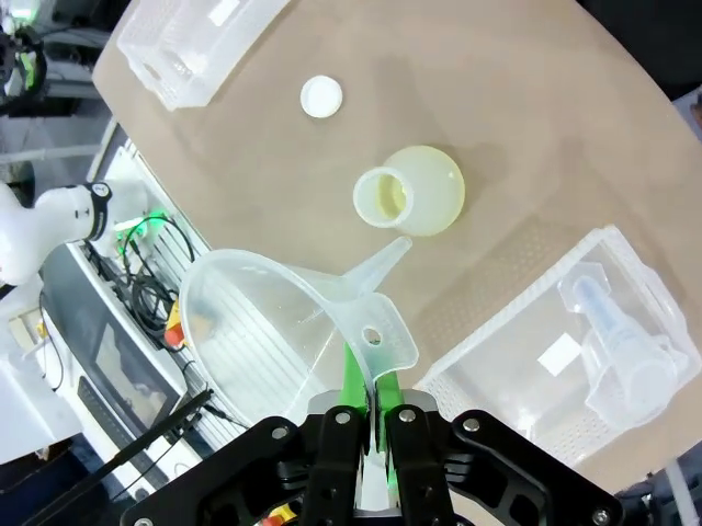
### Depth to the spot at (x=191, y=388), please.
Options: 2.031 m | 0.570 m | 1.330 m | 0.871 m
0.871 m

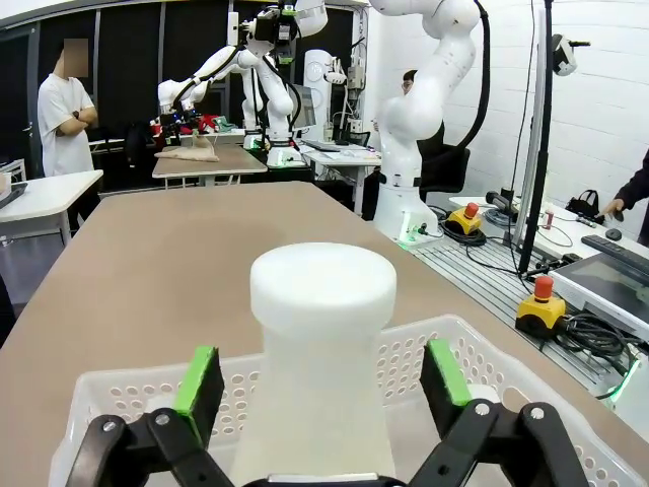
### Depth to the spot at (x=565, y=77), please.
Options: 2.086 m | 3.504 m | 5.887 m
2.086 m

